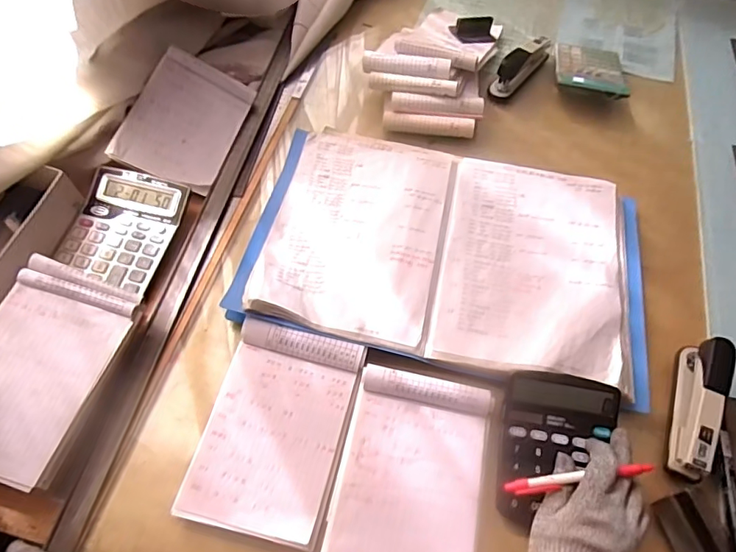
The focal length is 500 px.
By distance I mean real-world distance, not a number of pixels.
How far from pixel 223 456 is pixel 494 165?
50.3cm

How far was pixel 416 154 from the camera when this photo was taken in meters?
0.698

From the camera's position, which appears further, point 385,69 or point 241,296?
point 385,69

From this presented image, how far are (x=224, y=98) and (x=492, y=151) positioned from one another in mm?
409

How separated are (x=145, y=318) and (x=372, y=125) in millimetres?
472

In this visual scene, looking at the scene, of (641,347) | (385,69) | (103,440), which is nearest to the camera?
(103,440)

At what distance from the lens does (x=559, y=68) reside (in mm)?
808

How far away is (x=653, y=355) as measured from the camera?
582 mm

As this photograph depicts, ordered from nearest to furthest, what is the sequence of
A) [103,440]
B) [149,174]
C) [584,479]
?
1. [584,479]
2. [103,440]
3. [149,174]

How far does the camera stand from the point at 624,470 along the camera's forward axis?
45.3cm

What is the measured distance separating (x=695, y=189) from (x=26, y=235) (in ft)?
2.871

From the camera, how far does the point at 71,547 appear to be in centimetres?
46.0

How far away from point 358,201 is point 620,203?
1.148 ft

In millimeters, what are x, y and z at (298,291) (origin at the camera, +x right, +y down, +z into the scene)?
(-80, 18, 574)

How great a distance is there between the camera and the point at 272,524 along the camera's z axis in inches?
18.29

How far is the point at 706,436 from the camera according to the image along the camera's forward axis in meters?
0.492

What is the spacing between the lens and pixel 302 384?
0.534 metres

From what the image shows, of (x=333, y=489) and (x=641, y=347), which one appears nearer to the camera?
(x=333, y=489)

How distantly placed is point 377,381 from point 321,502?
12.8cm

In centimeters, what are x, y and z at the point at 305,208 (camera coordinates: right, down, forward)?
(-8.2, -8.8, 65.1)

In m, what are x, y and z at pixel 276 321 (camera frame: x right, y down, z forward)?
(-0.103, 0.051, 0.558)

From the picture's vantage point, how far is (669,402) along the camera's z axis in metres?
0.549
